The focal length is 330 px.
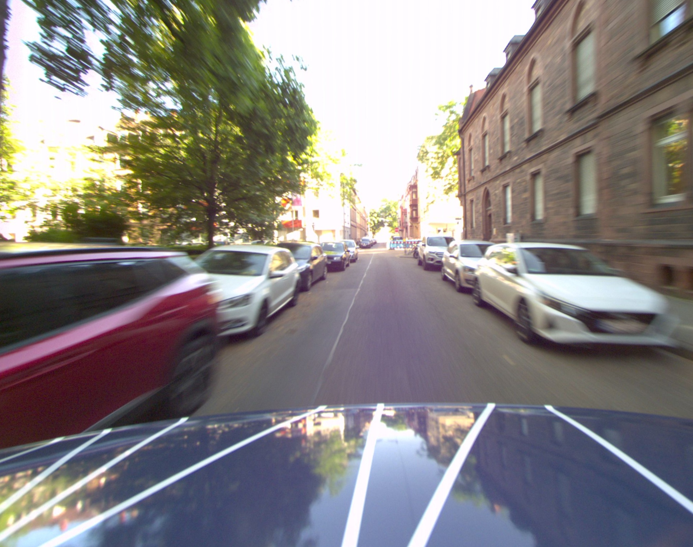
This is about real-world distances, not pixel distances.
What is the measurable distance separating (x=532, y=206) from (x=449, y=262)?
6.08m

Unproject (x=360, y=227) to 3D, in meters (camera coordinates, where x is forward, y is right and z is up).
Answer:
(78.62, 3.89, 11.45)

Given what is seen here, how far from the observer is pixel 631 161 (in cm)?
699

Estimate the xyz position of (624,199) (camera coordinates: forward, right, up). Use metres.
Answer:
(7.31, 7.00, 1.83)

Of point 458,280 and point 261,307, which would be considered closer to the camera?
point 261,307

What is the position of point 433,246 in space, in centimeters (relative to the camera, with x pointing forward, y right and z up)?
(1659, 466, 144)

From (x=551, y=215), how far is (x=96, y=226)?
18.5 m

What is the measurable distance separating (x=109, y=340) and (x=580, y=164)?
12297mm

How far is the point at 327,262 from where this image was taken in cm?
1321

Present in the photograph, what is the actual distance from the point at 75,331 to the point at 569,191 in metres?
12.4

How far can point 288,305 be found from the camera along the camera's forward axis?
7.63 metres

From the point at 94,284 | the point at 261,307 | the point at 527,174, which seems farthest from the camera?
the point at 527,174

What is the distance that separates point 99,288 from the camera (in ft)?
8.45

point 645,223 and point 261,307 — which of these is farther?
point 645,223

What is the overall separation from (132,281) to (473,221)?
22719mm

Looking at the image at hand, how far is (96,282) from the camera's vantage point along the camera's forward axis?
8.48 feet

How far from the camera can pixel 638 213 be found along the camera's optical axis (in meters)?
6.93

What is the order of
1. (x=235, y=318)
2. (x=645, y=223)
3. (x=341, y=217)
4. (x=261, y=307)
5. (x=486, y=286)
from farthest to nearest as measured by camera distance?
(x=341, y=217), (x=645, y=223), (x=486, y=286), (x=261, y=307), (x=235, y=318)

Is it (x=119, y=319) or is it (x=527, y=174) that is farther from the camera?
(x=527, y=174)

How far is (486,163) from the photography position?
18859 millimetres

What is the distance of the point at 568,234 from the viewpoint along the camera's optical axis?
1032cm

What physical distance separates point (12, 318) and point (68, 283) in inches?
16.1

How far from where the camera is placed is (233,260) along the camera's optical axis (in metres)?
6.60
